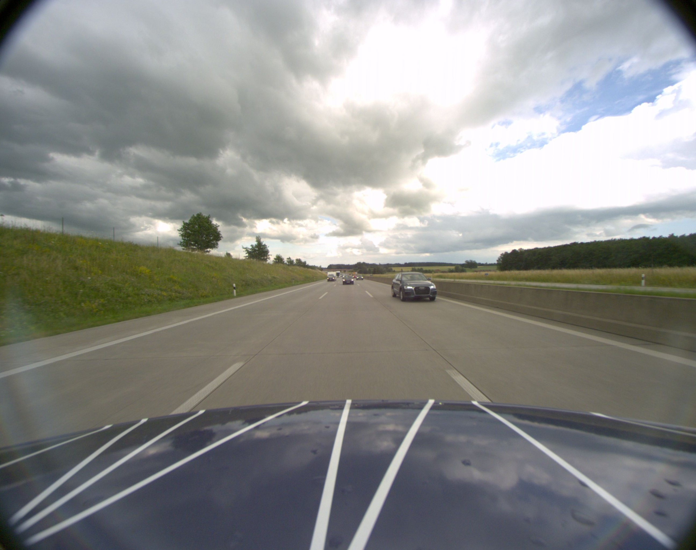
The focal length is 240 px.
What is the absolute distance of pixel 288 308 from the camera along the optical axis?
1265 centimetres

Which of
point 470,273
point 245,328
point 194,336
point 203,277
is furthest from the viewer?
point 470,273

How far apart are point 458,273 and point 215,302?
61.2 metres

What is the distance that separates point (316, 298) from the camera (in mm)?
17597

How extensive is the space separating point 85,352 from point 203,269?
24.5 meters

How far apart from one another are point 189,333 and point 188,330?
45 cm

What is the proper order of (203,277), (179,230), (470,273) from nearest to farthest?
(203,277) < (179,230) < (470,273)

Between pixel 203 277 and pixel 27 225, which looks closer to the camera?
pixel 27 225

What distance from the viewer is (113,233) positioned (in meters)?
22.2

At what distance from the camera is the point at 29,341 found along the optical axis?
6.93m

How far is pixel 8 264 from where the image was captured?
11819 millimetres

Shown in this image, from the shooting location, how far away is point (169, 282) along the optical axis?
19735mm

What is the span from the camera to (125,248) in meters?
22.1

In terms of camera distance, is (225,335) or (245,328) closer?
(225,335)

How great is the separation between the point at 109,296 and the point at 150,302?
6.24ft

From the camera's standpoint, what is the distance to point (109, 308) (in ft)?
41.5

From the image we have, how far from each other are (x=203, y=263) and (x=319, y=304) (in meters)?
23.2

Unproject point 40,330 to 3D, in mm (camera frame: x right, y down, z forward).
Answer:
(-11564, 1981, 9149)

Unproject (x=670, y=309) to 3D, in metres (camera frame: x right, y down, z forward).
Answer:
(6.09, 0.60, 4.63)

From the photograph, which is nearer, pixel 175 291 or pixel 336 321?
pixel 336 321

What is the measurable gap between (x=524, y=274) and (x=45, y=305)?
50.8 m

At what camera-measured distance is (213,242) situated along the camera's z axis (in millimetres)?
44117

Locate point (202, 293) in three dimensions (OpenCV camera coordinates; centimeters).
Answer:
(-1235, 128, 2047)
